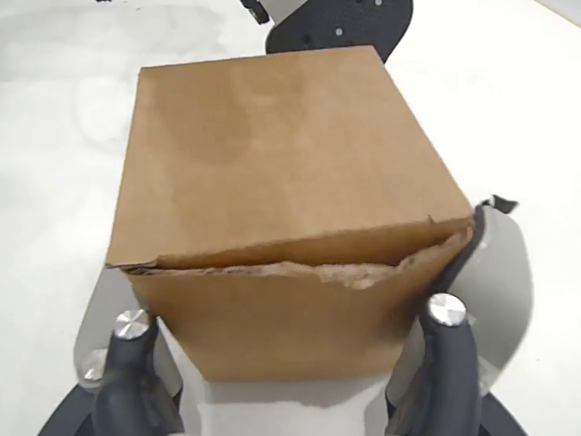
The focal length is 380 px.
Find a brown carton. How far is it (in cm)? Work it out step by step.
Position in the image: (288, 216)
Opposite edges: (112, 233), (467, 201)
Size in the image = √((467 − 112)² + (233 − 201)²) = 356 px
Real size ≈ 7.9 cm
Distance = focal length × real size / size in the image = 380 × 7.9 / 356 = 8.4 cm
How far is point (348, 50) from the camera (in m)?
0.125
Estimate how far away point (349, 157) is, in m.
0.096
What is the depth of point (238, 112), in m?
0.108
